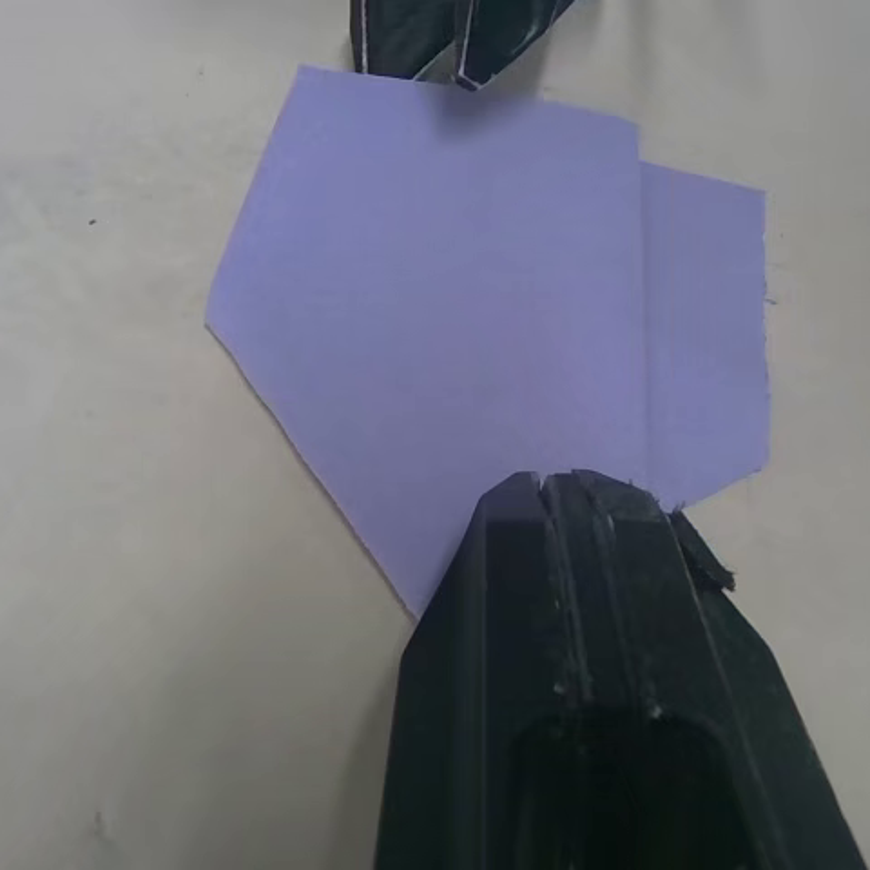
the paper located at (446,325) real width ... 3.3 inches
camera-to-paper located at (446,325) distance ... 4.1 inches
